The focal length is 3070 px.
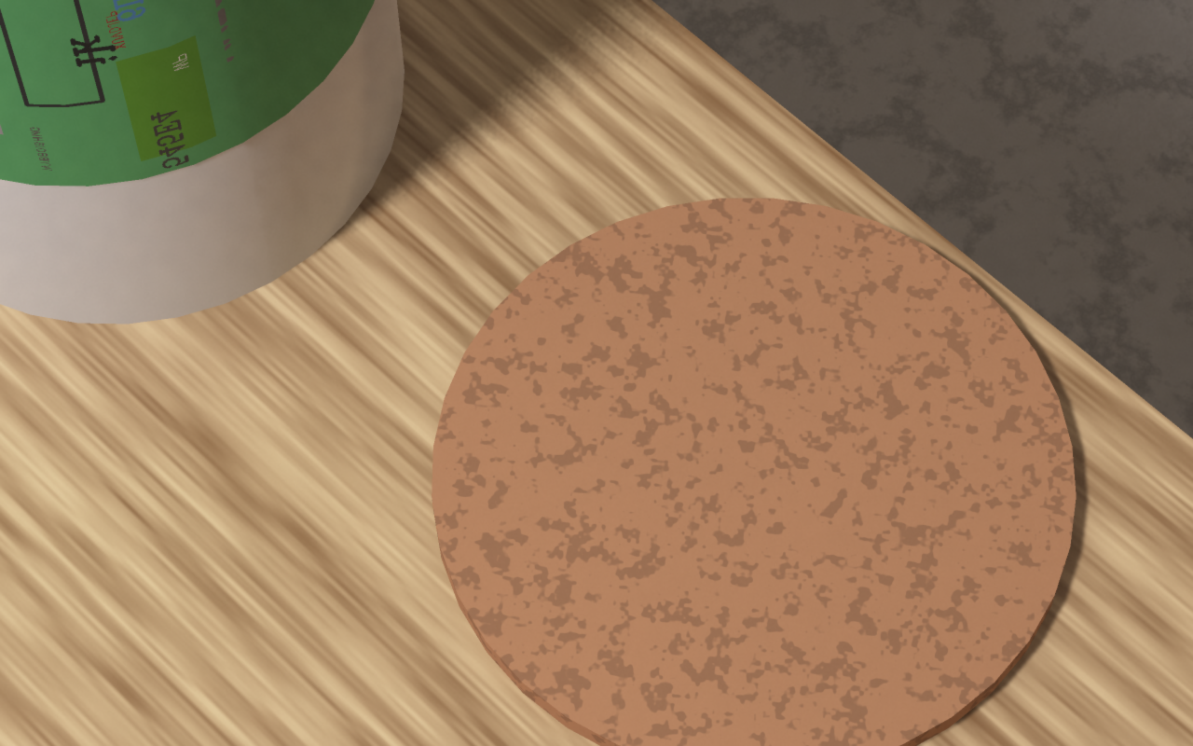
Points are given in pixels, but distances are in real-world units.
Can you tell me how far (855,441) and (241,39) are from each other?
4.32 inches

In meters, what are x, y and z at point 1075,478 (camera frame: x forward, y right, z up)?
(0.459, 0.071, -0.016)

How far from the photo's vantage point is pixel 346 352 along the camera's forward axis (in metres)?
0.470

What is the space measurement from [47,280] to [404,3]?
7.9 centimetres

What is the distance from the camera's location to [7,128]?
16.73 inches

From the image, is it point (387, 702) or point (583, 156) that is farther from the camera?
point (583, 156)

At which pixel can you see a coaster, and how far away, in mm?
(753,482), 454 mm

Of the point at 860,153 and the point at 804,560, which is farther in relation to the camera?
the point at 860,153

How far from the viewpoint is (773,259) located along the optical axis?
473mm

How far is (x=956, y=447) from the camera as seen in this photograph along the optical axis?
0.457 meters

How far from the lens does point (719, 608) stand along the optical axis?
1.459 ft

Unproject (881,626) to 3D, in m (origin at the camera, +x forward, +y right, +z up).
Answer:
(0.443, 0.041, -0.037)

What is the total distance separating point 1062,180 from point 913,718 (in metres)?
1.174

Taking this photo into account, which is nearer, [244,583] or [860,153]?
[244,583]

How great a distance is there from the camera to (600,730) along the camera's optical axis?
436 mm

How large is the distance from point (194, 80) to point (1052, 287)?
1.167 meters

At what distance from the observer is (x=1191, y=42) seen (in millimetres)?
1625

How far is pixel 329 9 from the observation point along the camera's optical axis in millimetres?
435
